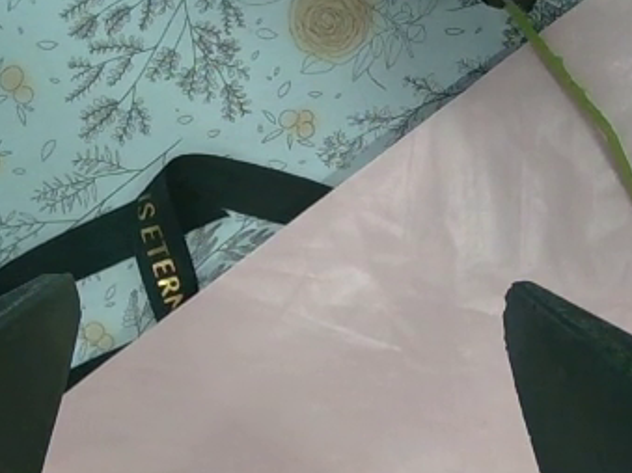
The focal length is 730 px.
Distance of the spot at [243, 136] relative to the spot at [82, 19] in meters? -> Roughly 0.096 meters.
I want to know how far the spot at [248, 75] is from the camera. (Unit: meters) -> Close to 0.348 meters.
Distance of the spot at [360, 34] from the lens in meters? -> The depth is 0.346 meters.
So how far away from us is the spot at [398, 187] in this picture in meters? -> 0.340 meters.
Report the depth value at the spot at [470, 261]. (Unit: meters) -> Approximately 0.348 meters.
Please tell me the depth of the spot at [243, 136] as seen from the camera. (Unit: meters) -> Approximately 0.351 meters.
The spot at [82, 19]: less than 0.7 meters from camera? Reply YES or NO. -> YES
The spot at [170, 15] — depth in meters? -> Depth: 0.345 meters.
